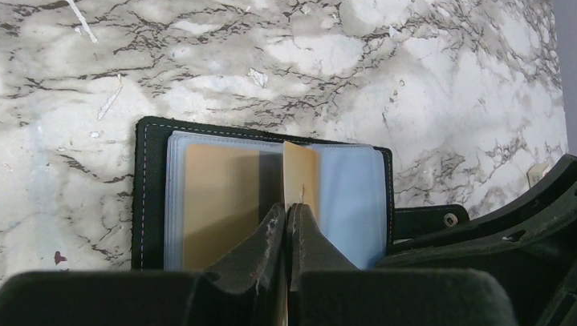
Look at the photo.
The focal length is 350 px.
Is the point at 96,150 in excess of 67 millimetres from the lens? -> Yes.
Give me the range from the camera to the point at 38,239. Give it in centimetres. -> 12 centimetres.
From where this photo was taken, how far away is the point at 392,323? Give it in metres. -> 0.03 metres.
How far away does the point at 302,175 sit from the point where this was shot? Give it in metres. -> 0.17 metres.
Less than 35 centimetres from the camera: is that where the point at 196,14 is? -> Yes.
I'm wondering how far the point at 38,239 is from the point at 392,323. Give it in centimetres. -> 13 centimetres.
